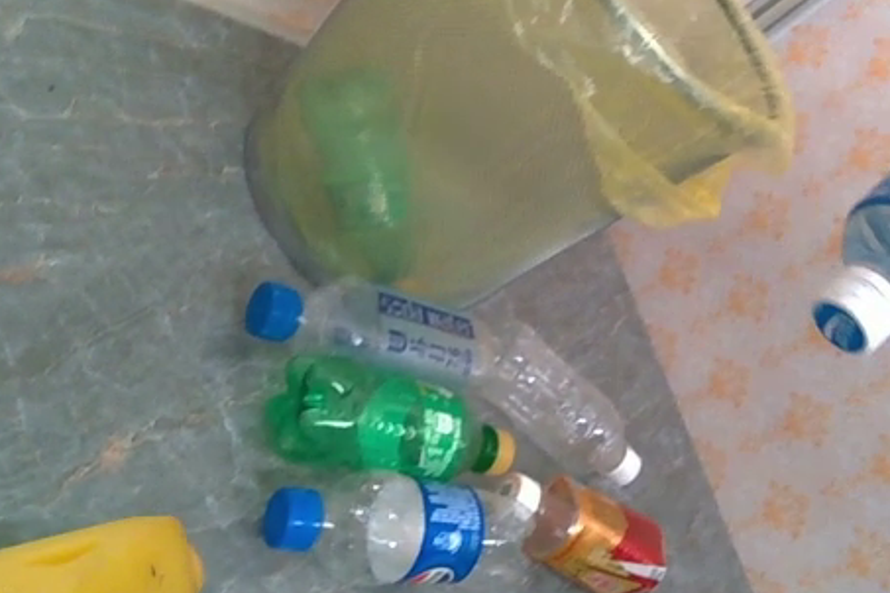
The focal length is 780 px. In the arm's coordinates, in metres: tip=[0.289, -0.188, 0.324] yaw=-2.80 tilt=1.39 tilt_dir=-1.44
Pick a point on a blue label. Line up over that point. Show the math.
Blue label: at (450, 533)
Spot straight below the gripper: below the image
Gap right in the image ~ 0.178 m
Gap up in the image ~ 0.167 m
Image right, in the arm's axes = (cos(yaw), sin(yaw)) = (cos(-2.80), sin(-2.80)) = (-0.942, -0.335)
Image up, in the arm's axes = (-sin(yaw), cos(yaw)) = (0.335, -0.942)
Move = gap right * image right + gap up * image up = 0.178 * (-0.942, -0.335) + 0.167 * (0.335, -0.942) = (-0.112, -0.217) m
New position = tip + move = (0.289, -0.188) + (-0.112, -0.217) = (0.177, -0.405) m
Length of the move = sqrt((-0.112)**2 + (-0.217)**2) = 0.244 m
Lined up before moving (within 0.02 m)? 0.244 >= 0.02, so no
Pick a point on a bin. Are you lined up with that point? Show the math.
Bin: at (358, 167)
Spot straight below the gripper: below the image
Gap right in the image ~ 0.047 m
Gap up in the image ~ 0.335 m
Image right, in the arm's axes = (cos(yaw), sin(yaw)) = (cos(-2.80), sin(-2.80)) = (-0.942, -0.335)
Image up, in the arm's axes = (-sin(yaw), cos(yaw)) = (0.335, -0.942)
Move = gap right * image right + gap up * image up = 0.047 * (-0.942, -0.335) + 0.335 * (0.335, -0.942) = (0.068, -0.331) m
New position = tip + move = (0.289, -0.188) + (0.068, -0.331) = (0.357, -0.519) m
Length of the move = sqrt(0.068**2 + (-0.331)**2) = 0.338 m
Lined up (within 0.02 m)? 0.338 >= 0.02, so no
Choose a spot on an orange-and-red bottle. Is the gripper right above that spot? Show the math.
Orange-and-red bottle: at (594, 540)
Spot straight below the gripper: below the image
Gap right in the image ~ 0.300 m
Gap up in the image ~ 0.212 m
Image right, in the arm's axes = (cos(yaw), sin(yaw)) = (cos(-2.80), sin(-2.80)) = (-0.942, -0.335)
Image up, in the arm's axes = (-sin(yaw), cos(yaw)) = (0.335, -0.942)
Move = gap right * image right + gap up * image up = 0.300 * (-0.942, -0.335) + 0.212 * (0.335, -0.942) = (-0.212, -0.300) m
New position = tip + move = (0.289, -0.188) + (-0.212, -0.300) = (0.077, -0.488) m
Length of the move = sqrt((-0.212)**2 + (-0.300)**2) = 0.367 m
Lined up (within 0.02 m)? 0.367 >= 0.02, so no
